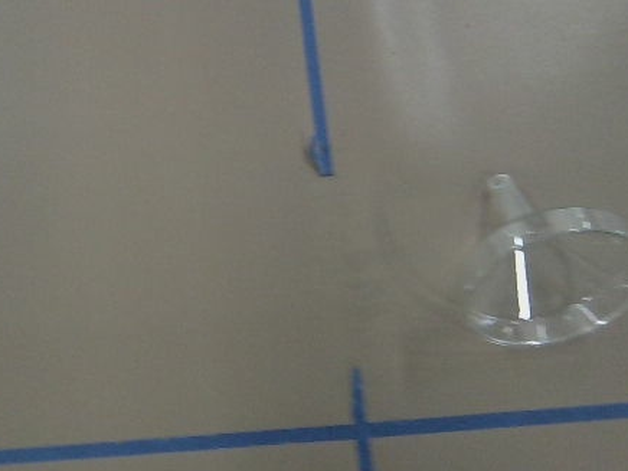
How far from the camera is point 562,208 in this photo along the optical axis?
1.589ft

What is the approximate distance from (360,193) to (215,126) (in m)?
0.119

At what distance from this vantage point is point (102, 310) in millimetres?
465

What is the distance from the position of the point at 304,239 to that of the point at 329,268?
0.087 ft

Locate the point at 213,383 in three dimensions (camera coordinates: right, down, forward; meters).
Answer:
(-0.068, 0.101, 0.455)

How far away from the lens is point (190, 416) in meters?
0.450

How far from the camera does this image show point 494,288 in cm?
47.0

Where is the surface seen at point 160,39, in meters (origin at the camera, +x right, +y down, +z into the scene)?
(-0.119, -0.152, 0.507)

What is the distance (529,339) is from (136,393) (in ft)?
0.877

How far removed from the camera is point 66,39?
1.659ft

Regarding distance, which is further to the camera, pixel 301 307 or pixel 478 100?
pixel 478 100

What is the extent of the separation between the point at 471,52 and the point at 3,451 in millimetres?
439

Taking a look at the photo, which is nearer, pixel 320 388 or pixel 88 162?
pixel 320 388

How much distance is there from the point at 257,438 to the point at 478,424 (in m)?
0.145

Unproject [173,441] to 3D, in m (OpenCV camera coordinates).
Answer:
(-0.094, 0.138, 0.447)

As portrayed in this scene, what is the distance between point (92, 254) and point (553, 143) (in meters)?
0.340

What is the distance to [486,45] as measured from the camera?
508 mm

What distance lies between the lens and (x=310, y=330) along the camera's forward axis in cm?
46.2

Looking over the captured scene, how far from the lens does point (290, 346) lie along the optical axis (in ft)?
1.510

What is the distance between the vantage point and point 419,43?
508 millimetres
